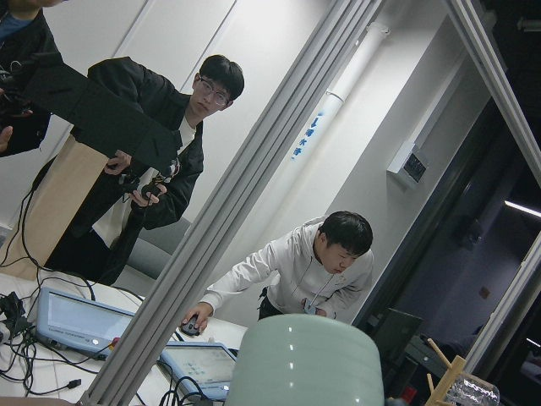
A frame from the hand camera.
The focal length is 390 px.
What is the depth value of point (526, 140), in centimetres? Looks like 109.2 centimetres.
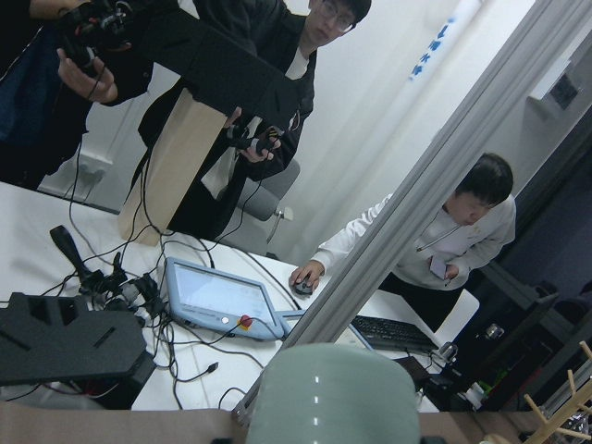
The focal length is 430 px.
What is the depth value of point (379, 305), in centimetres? Looks like 170.0 centimetres.
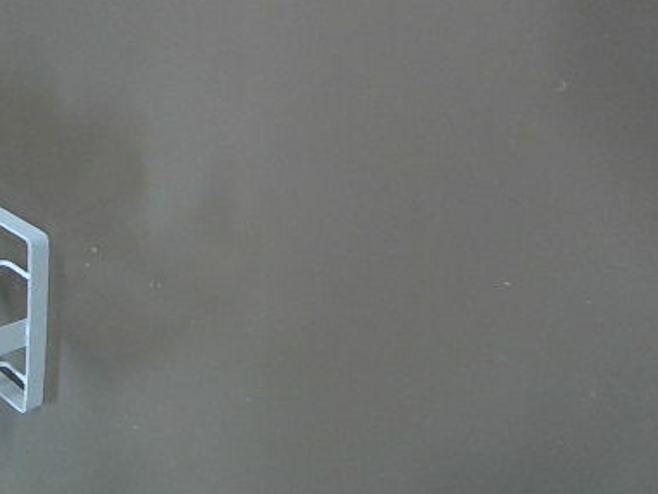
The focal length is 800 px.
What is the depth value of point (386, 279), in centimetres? Looks like 34.8 centimetres.
